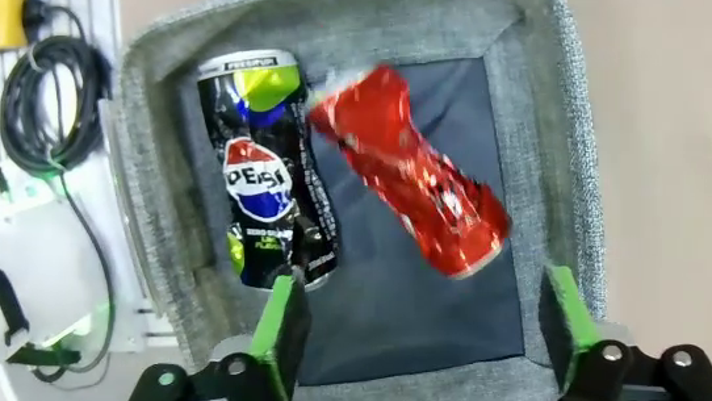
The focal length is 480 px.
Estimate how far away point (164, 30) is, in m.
0.199
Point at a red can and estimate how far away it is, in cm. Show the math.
Position in the image: (457, 222)
Edge pixels: (339, 79), (491, 258)
Span in the image = sqrt((491 - 339)^2 + (258 - 79)^2) = 235 px
Actual span: about 12.7 cm
Distance = focal length * actual span / span in the image = 480 * 12.7 / 235 = 25.9 cm
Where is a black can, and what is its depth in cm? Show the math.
Position in the image: (283, 232)
Edge pixels: (225, 180), (313, 163)
Span in the image = sqrt((313 - 225)^2 + (180 - 163)^2) = 90 px
Actual span: about 4.8 cm
Distance = focal length * actual span / span in the image = 480 * 4.8 / 90 = 25.6 cm
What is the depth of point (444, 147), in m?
0.283
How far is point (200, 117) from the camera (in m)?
0.272
